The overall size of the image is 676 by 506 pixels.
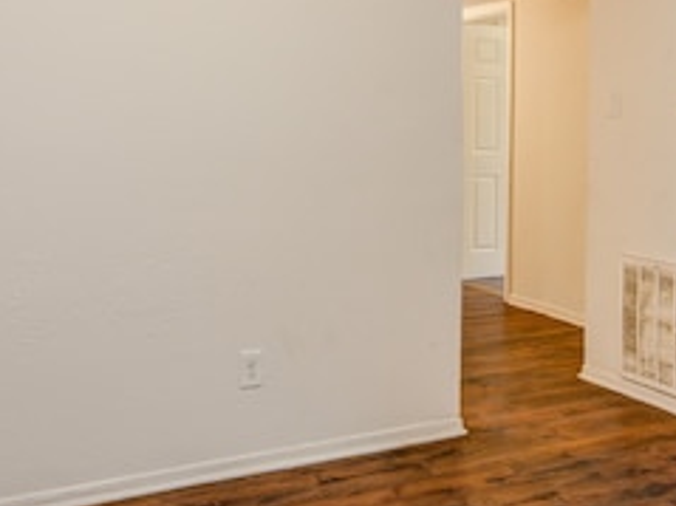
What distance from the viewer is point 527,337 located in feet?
16.4

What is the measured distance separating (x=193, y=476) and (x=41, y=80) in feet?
4.87

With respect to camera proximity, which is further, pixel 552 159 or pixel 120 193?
pixel 552 159

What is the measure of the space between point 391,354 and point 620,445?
101 centimetres

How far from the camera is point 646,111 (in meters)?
3.64

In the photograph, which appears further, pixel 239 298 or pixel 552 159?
pixel 552 159

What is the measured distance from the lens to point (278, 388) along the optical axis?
3074mm

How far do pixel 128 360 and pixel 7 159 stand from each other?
2.61 ft

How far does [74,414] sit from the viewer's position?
9.08 feet

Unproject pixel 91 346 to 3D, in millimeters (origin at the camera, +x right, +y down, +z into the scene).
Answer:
(-826, 293, 2755)

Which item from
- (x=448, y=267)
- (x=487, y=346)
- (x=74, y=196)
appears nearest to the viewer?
(x=74, y=196)

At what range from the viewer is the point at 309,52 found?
2915mm

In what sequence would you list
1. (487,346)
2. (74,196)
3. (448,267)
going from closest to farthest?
(74,196) → (448,267) → (487,346)

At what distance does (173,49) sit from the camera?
270cm

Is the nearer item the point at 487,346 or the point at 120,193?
the point at 120,193

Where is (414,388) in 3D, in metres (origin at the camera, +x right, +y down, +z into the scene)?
(0.31, 0.52, 3.33)

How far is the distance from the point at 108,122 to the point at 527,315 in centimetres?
373

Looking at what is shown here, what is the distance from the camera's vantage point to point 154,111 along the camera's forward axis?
8.91 feet

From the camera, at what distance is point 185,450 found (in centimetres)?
296

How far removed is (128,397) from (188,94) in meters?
1.06

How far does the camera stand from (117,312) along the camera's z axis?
2775 mm

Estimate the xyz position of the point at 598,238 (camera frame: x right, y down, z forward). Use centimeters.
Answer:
(131, -9, 401)

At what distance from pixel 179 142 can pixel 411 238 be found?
1.02 meters
